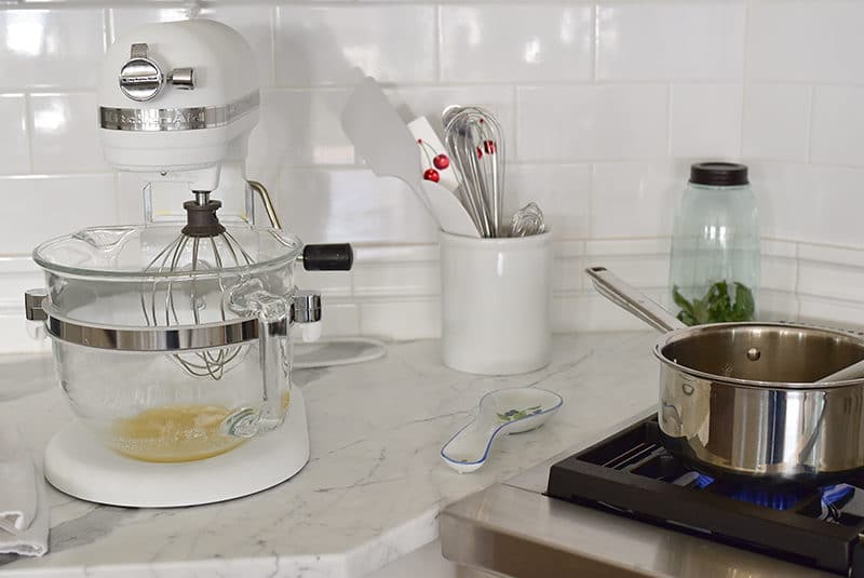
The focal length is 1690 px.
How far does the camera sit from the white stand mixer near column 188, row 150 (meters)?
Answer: 1.52 m
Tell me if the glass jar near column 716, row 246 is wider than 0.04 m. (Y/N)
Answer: Y
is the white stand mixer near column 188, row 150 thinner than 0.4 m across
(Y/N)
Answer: Y
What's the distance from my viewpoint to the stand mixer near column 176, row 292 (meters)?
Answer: 1.51 m
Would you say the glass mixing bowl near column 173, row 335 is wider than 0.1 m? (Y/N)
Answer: Y
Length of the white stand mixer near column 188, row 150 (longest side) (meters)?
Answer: 0.43 m
